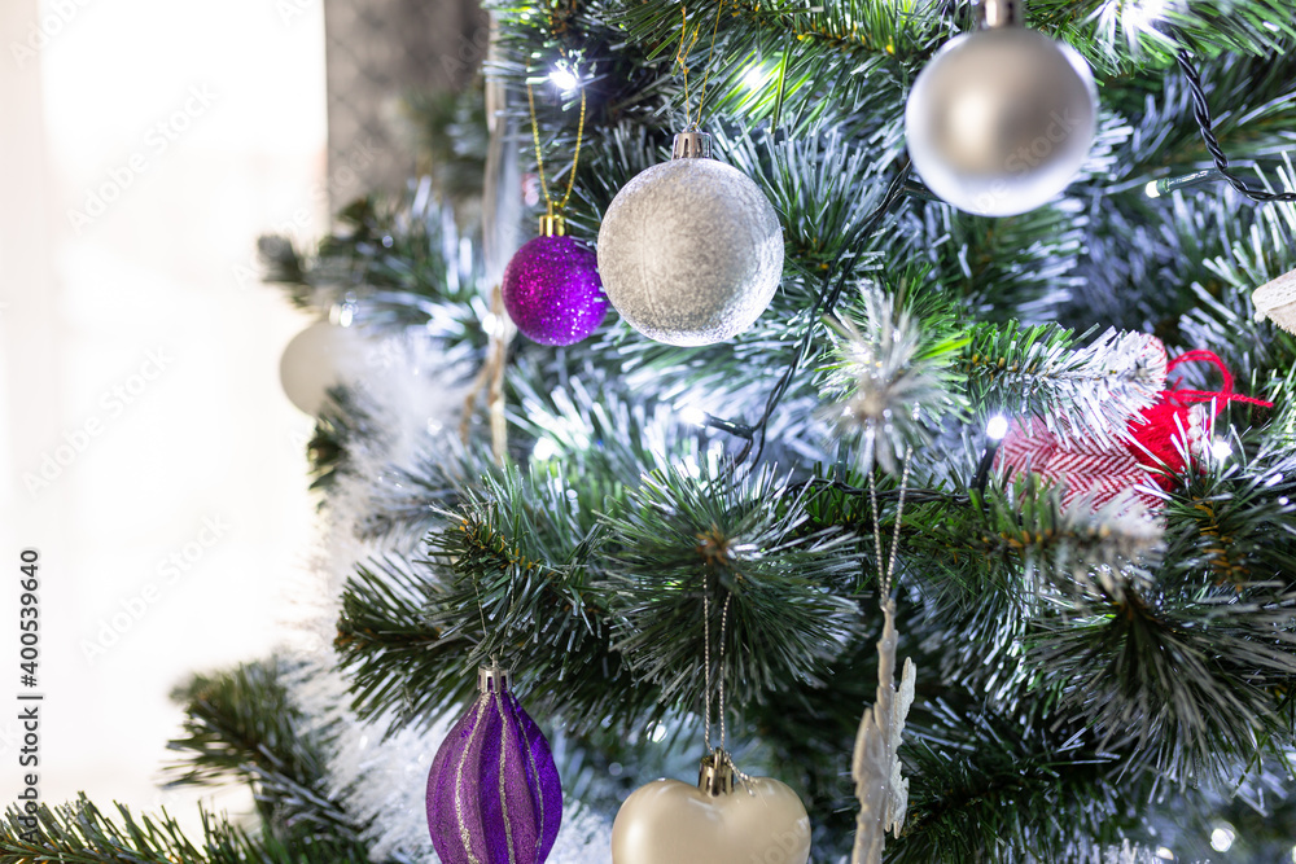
* **depth order the ornament string near (721, 678) vs pixel (977, 170) - farther:** ornament string near (721, 678)
* **depth to the red plaid ornament near (1125, 456) (centimetres):** 38.8
* **range the ornament string near (721, 678) to the red plaid ornament near (1125, 456) (centimetres):** 16.8
* **closest between the blurred white bauble near (1001, 121) and pixel (770, 170):** blurred white bauble near (1001, 121)
* **camera depth of pixel (1055, 378) (centimetres):** 36.5
